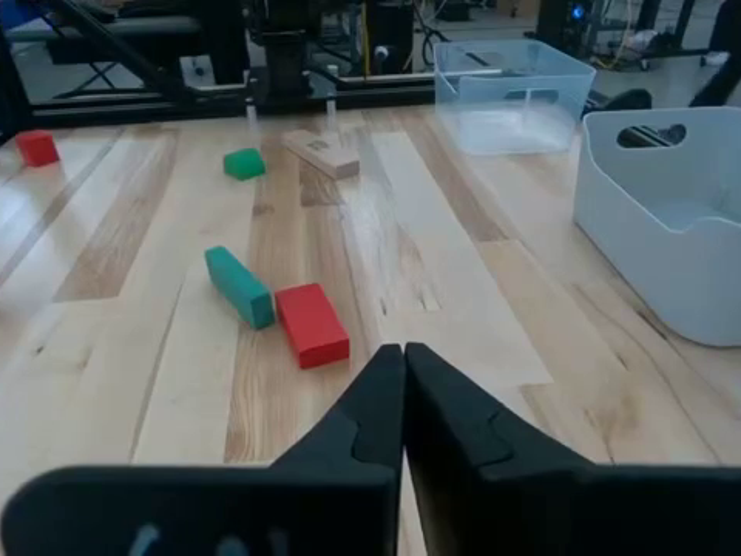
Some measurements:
Would a camera move just long enough to touch the red block located at (306, 311) be too short to touch the small green block located at (244, 167)? -> yes
In a top-to-bottom list of what's in the photo, would the red block located at (306, 311) be placed ahead of the small green block located at (244, 167)? -> no
